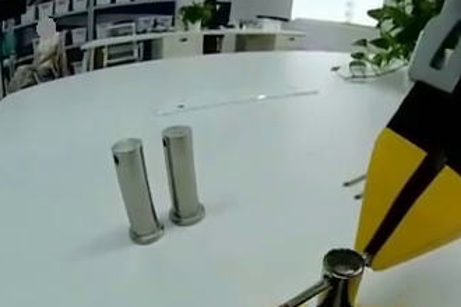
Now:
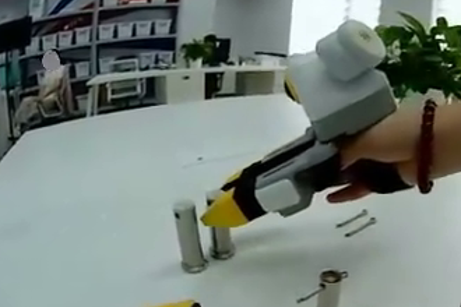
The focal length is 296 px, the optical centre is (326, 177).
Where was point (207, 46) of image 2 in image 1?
[207, 9]
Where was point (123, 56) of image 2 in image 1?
[121, 21]
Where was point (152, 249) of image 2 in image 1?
[101, 210]
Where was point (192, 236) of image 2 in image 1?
[140, 191]
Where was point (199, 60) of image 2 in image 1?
[197, 23]
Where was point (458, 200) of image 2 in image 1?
out of view
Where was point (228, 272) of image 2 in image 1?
[190, 244]
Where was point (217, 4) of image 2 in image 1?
out of view
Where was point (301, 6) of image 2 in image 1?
out of view
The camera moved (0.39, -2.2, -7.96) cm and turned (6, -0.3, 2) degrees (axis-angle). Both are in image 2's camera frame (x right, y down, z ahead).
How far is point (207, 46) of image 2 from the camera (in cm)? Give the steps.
Same point in image 1: (207, 9)
Lens distortion: too large to triangulate
Estimated depth ≈ 301.4 cm
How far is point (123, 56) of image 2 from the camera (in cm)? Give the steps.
Same point in image 1: (121, 21)
Lens distortion: too large to triangulate
Estimated depth ≈ 368.0 cm
